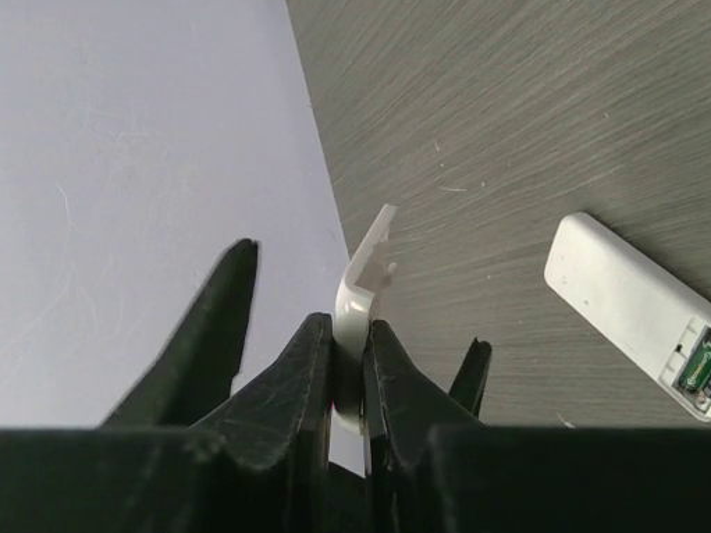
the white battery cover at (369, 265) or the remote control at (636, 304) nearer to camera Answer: the white battery cover
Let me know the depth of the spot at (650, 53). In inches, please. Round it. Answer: 12in
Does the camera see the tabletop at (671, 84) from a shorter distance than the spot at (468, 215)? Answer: yep
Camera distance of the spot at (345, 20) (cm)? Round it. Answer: 61cm
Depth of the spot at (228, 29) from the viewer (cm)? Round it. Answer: 79cm
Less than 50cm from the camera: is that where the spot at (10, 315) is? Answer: nope
